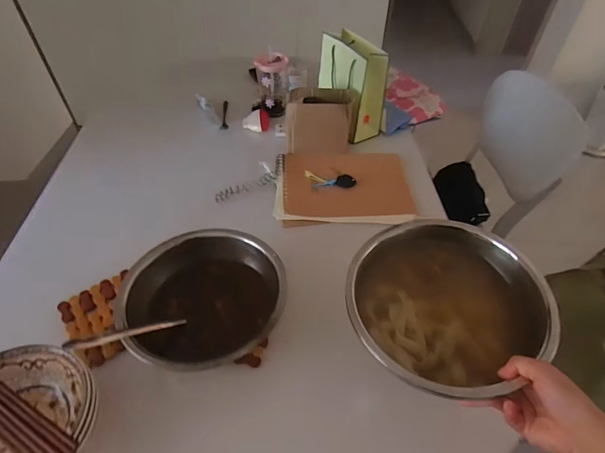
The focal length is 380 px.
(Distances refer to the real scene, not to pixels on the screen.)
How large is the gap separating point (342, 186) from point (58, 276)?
1.947 feet

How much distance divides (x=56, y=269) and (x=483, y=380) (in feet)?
2.534

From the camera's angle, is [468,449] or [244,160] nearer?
[468,449]

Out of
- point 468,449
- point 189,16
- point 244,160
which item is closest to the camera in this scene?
point 468,449

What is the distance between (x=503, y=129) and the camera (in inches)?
42.81

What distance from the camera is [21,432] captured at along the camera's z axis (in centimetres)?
44.6

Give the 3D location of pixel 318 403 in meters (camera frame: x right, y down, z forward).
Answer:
(0.030, 0.309, 0.661)

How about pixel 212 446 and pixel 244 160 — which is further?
pixel 244 160

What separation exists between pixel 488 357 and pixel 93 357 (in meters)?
0.561

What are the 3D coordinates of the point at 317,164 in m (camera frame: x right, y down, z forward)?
(0.038, -0.149, 0.905)

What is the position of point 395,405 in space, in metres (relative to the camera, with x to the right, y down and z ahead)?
(0.162, 0.308, 0.640)

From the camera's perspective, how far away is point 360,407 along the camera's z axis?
0.653 m

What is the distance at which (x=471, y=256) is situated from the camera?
53.2cm

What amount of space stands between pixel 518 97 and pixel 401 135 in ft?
1.207

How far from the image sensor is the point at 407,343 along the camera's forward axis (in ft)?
1.557

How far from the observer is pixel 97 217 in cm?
86.4

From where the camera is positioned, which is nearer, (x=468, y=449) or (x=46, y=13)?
(x=468, y=449)

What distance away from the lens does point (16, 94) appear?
1.978m

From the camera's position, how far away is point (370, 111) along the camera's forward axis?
0.958m

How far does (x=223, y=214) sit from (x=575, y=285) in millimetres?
806

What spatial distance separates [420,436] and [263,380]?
0.280 m

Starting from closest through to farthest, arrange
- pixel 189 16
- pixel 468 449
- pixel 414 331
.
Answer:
pixel 414 331
pixel 468 449
pixel 189 16

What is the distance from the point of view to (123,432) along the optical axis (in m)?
0.567
